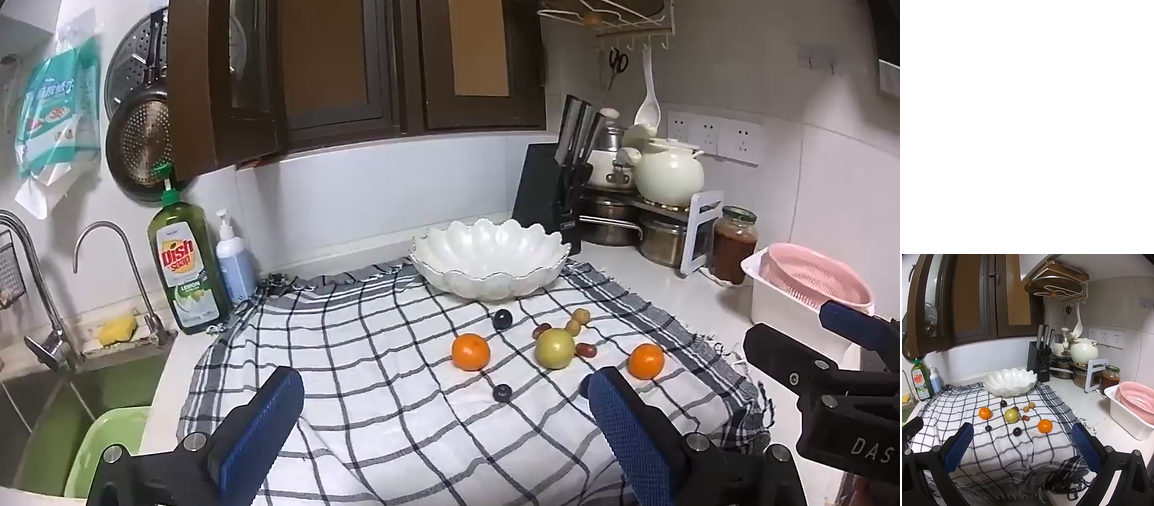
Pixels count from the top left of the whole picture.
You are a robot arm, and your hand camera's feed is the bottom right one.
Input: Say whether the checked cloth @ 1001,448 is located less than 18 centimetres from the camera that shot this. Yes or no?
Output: No
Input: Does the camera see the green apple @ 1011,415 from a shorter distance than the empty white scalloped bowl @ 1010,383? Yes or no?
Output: Yes
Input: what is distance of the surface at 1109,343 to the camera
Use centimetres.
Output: 52.5 centimetres
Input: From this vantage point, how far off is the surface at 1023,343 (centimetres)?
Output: 76.2 centimetres
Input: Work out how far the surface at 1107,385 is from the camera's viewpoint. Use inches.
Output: 18.9 inches
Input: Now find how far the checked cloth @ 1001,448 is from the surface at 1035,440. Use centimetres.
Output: 9.4 centimetres
